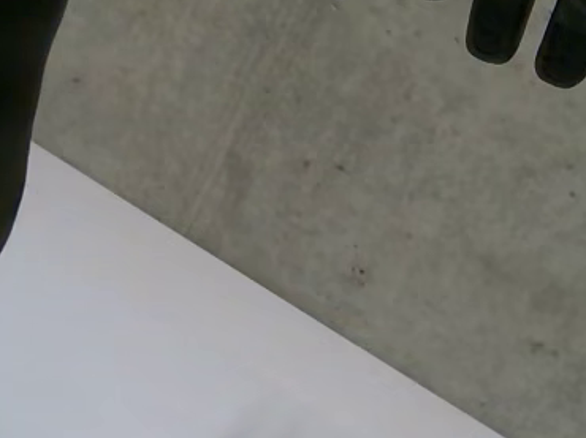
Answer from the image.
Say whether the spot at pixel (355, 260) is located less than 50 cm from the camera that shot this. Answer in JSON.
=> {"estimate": false}
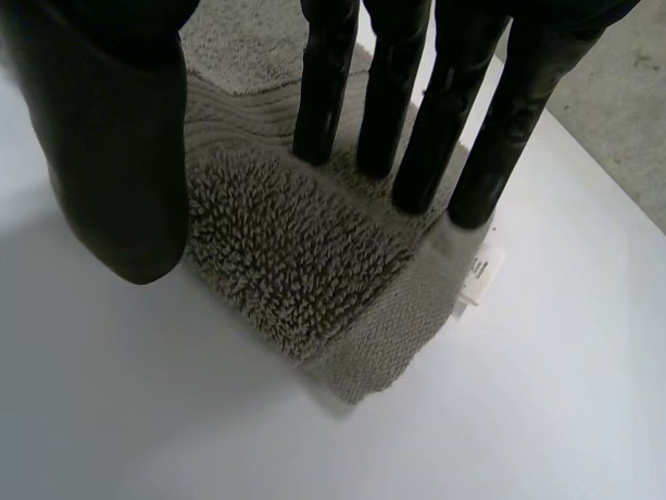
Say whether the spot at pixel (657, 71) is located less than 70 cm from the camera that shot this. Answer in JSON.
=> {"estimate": true}
